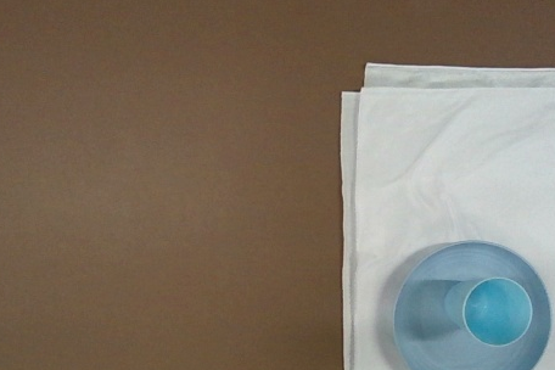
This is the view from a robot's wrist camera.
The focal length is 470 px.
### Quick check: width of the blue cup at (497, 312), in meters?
0.095

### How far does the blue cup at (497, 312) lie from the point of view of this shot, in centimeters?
55.9

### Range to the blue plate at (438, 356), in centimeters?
59.9

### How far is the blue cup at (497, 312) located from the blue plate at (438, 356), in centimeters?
9.1

